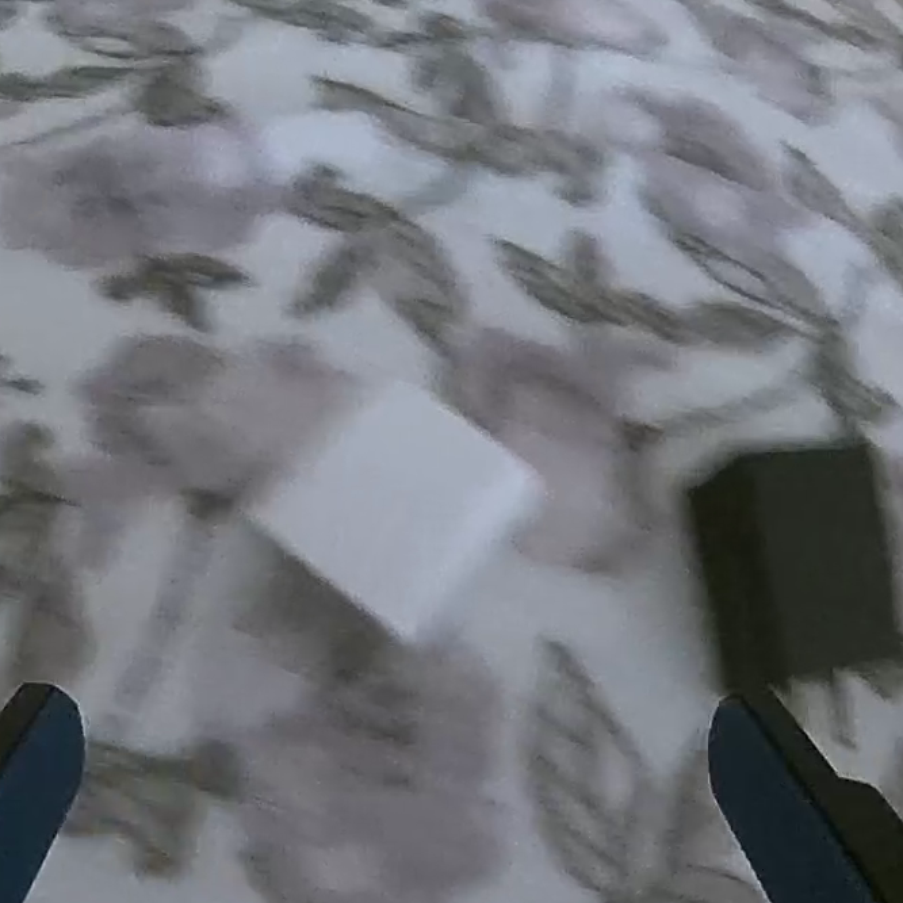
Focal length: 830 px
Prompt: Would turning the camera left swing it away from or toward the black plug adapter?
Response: Away from

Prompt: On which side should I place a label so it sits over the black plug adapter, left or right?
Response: Right

